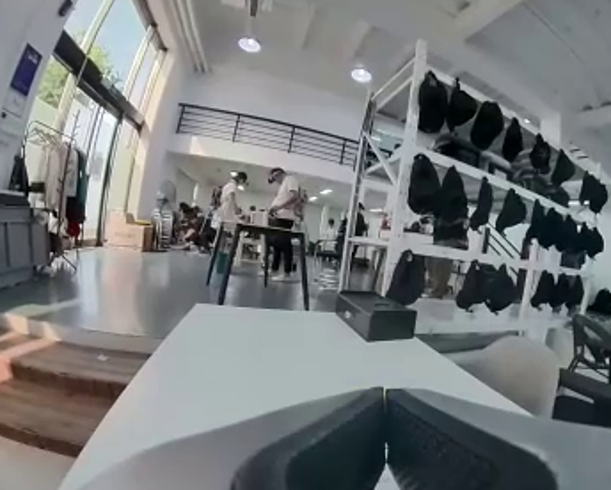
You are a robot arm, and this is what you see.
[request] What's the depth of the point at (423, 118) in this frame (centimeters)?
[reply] 102.3 cm.
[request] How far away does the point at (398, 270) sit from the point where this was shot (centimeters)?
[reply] Around 99.4 cm.
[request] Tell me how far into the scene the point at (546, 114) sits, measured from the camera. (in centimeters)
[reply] The camera is 185.3 cm from the point at (546, 114).
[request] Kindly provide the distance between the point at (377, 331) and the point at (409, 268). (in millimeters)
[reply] It comes to 472 mm.
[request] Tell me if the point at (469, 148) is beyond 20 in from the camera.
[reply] Yes.
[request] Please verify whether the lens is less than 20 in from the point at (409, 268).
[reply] No.
